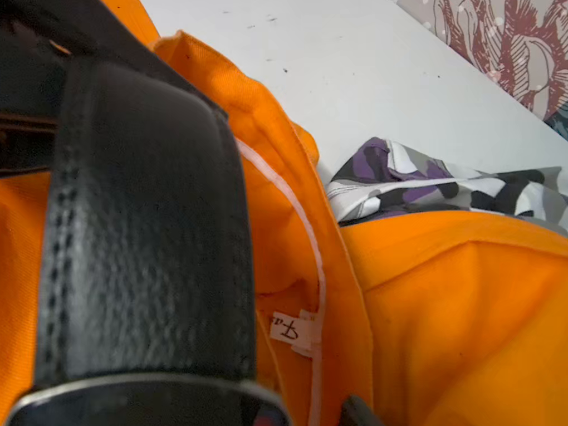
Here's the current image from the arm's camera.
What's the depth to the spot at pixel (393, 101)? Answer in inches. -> 18.3 inches
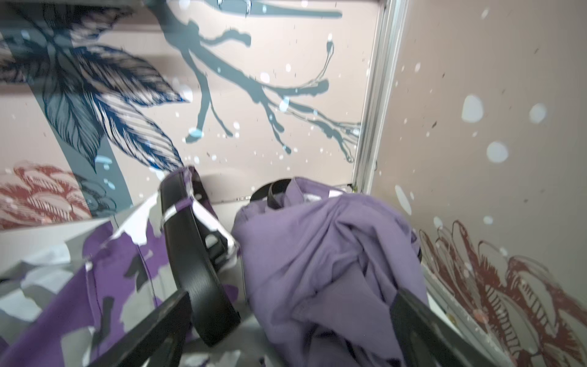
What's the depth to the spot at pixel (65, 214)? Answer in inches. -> 17.9 inches
